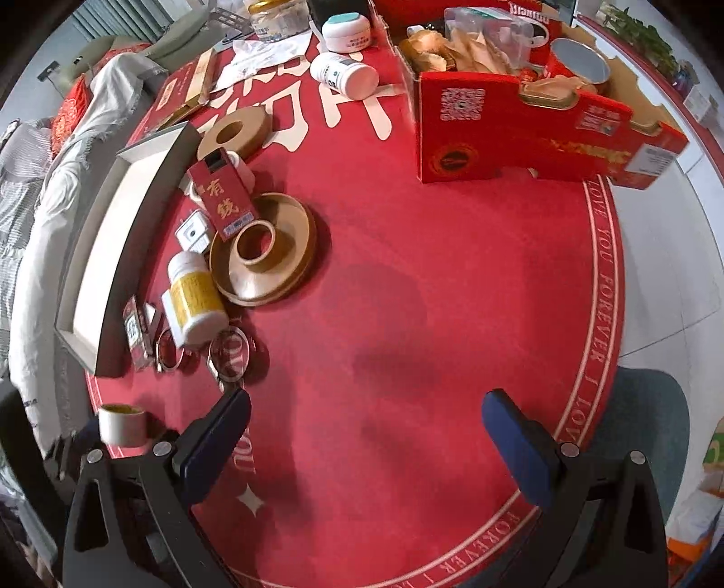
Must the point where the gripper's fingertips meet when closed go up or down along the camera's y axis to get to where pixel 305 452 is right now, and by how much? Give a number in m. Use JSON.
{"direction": "down", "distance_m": 0.054}

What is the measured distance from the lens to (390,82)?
213 millimetres

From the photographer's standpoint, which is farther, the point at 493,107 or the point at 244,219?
the point at 244,219

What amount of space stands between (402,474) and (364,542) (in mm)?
62

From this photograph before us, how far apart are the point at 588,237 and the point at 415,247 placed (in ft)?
0.451

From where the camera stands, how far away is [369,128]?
0.203 metres

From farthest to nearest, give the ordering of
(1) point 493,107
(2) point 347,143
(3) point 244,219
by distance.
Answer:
(2) point 347,143 → (3) point 244,219 → (1) point 493,107

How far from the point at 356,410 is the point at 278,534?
0.393 feet

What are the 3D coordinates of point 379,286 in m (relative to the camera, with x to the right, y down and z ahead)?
(0.009, -0.015, 0.173)

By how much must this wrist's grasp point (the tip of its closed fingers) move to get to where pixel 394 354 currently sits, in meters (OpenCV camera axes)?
(0.016, -0.010, 0.034)

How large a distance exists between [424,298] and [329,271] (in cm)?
6.3

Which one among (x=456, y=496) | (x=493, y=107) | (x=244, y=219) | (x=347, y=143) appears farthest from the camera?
(x=347, y=143)

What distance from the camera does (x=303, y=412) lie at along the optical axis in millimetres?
164

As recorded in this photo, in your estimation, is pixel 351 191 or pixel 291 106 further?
pixel 291 106

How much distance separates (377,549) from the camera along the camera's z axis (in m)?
0.137

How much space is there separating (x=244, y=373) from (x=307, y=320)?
0.058 meters

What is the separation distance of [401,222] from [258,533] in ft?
0.829

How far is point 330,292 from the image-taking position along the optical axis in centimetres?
17.7

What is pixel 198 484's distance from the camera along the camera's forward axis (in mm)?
63

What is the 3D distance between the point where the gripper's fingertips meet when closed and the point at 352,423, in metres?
0.044

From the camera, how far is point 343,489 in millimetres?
150

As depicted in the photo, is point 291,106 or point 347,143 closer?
point 347,143

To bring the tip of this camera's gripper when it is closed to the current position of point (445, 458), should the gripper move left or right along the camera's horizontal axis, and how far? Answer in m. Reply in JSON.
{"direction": "right", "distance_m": 0.047}

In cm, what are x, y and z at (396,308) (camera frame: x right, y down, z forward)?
(1.9, -0.1, 16.8)

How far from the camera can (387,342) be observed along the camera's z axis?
0.541 feet

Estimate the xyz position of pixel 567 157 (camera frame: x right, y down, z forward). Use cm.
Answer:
(14.3, -10.8, 13.6)

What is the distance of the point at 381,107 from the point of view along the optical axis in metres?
0.206
